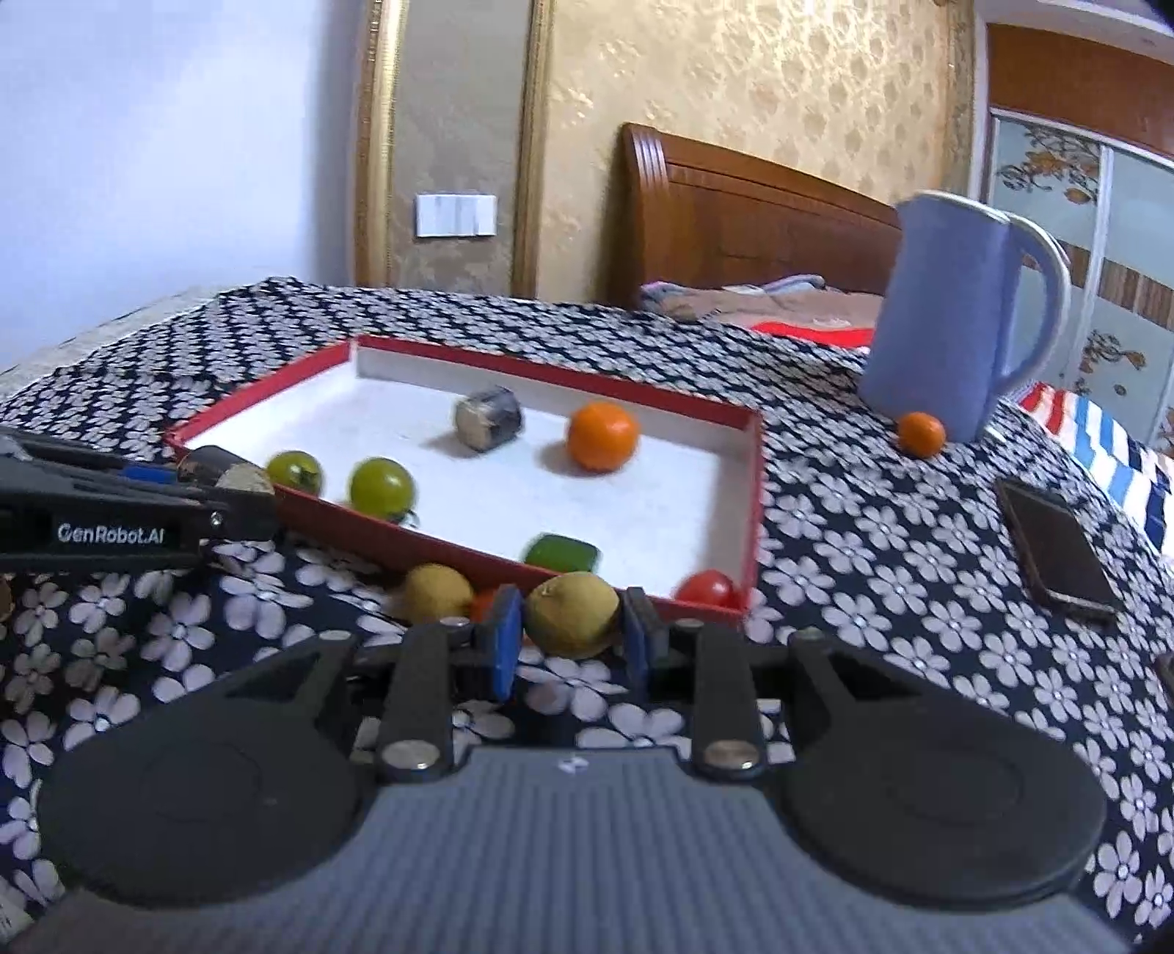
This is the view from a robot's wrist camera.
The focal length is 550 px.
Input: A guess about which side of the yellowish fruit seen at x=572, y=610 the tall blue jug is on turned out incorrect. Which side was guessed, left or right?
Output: Left.
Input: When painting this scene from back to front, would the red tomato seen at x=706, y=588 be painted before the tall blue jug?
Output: No.
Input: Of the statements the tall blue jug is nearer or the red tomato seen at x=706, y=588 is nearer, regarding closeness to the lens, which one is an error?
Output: The tall blue jug is nearer.
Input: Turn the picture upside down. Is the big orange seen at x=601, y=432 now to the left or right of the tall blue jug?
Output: Right.
